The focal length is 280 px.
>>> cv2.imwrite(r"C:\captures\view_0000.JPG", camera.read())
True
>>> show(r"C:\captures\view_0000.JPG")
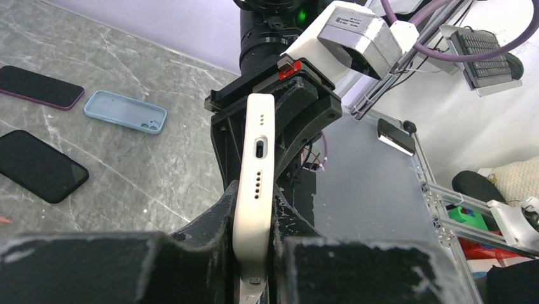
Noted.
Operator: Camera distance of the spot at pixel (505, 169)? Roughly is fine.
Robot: From the lens, the spot at pixel (505, 169) is about 1.39 m away.
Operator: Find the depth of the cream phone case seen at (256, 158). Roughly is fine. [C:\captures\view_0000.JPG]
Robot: The image puts the cream phone case seen at (256, 158) at a depth of 0.10 m.
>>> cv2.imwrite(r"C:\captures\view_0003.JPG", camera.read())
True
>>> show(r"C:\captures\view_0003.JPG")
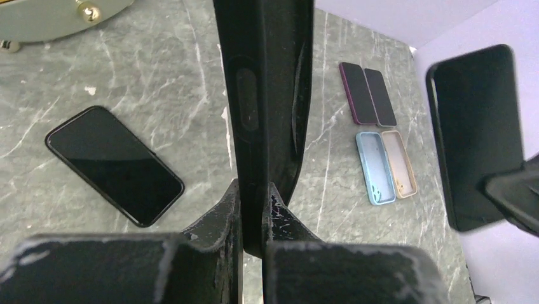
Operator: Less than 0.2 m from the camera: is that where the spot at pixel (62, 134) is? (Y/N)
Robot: N
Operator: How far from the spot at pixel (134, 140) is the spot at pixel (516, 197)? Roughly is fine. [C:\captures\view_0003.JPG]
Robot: The straight-line distance between the spot at pixel (516, 197) and the spot at pixel (134, 140) is 0.39 m.
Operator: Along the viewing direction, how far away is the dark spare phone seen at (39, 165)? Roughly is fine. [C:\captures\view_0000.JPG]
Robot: The distance between the lens and the dark spare phone seen at (39, 165) is 0.45 m.
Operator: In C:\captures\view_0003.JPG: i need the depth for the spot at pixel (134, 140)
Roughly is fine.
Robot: Relative to the camera, the spot at pixel (134, 140) sits at a depth of 0.34 m.
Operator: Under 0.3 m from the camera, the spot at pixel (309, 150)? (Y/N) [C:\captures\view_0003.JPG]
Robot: N
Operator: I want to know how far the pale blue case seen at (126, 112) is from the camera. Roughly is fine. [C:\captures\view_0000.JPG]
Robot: From the lens, the pale blue case seen at (126, 112) is about 0.59 m away.
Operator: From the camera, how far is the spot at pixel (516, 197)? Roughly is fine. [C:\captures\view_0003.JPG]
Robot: The camera sees the spot at pixel (516, 197) at a depth of 0.22 m.
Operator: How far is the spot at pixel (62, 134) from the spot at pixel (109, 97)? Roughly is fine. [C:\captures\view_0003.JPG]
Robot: Straight-line distance, the spot at pixel (62, 134) to the spot at pixel (109, 97): 0.07 m.
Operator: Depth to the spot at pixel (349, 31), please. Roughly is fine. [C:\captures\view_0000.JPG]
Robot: The spot at pixel (349, 31) lies at roughly 0.17 m from the camera.
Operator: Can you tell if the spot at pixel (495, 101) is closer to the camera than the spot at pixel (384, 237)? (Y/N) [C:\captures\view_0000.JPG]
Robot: N
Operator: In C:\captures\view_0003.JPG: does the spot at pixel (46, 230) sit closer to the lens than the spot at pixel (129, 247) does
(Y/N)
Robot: N
